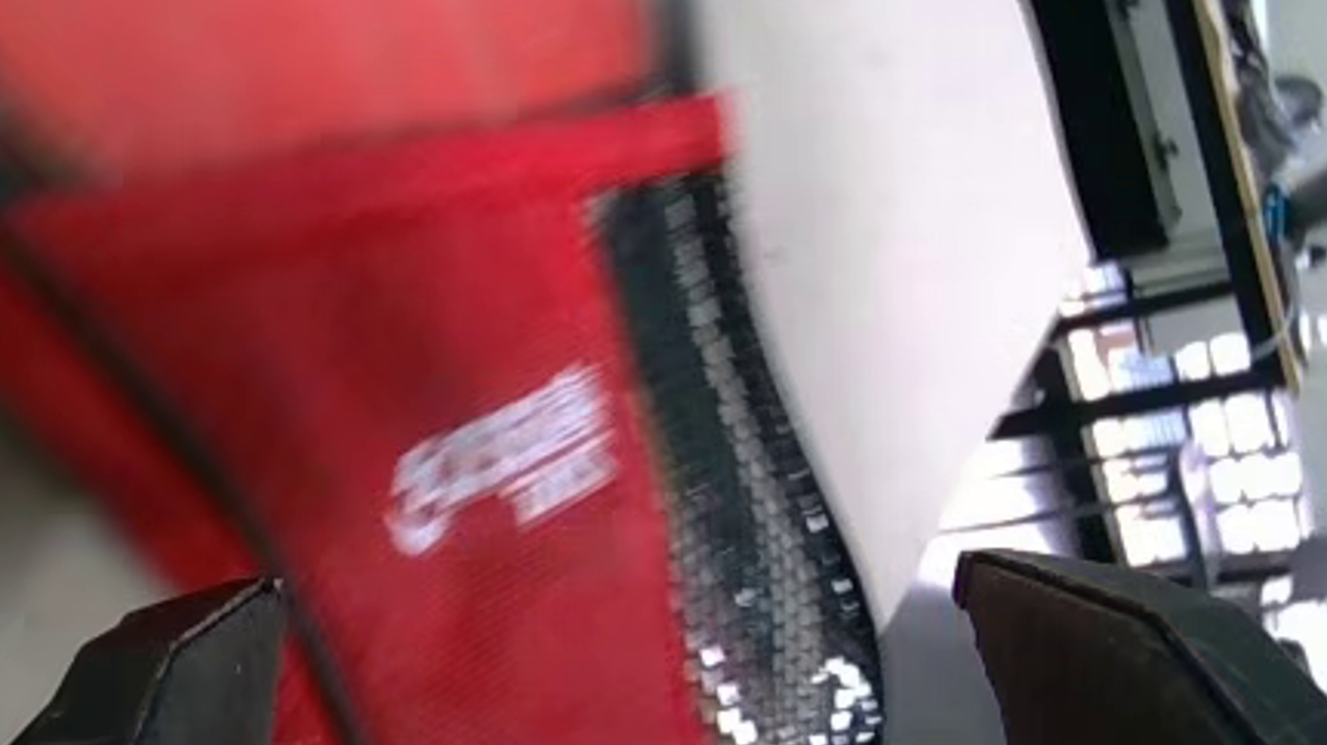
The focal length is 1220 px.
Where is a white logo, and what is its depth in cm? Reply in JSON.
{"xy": [540, 451], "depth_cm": 16.2}
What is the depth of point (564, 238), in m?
0.176
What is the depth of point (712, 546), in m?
0.202
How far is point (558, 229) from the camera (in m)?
0.175
